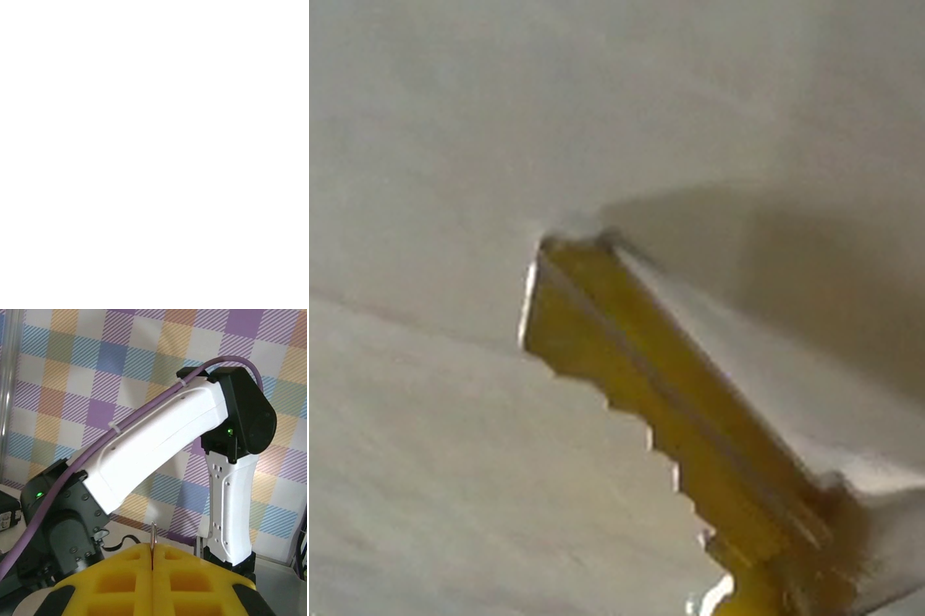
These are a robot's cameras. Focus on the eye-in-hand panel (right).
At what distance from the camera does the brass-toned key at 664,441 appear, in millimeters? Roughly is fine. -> ~74 mm
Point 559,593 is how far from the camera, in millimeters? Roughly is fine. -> ~122 mm
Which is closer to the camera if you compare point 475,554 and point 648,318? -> point 648,318
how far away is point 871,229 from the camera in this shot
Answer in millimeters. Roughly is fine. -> ~55 mm
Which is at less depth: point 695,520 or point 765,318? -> point 765,318
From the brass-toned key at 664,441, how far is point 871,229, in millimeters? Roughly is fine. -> ~26 mm
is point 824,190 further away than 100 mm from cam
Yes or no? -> no
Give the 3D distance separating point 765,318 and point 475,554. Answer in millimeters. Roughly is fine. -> ~63 mm
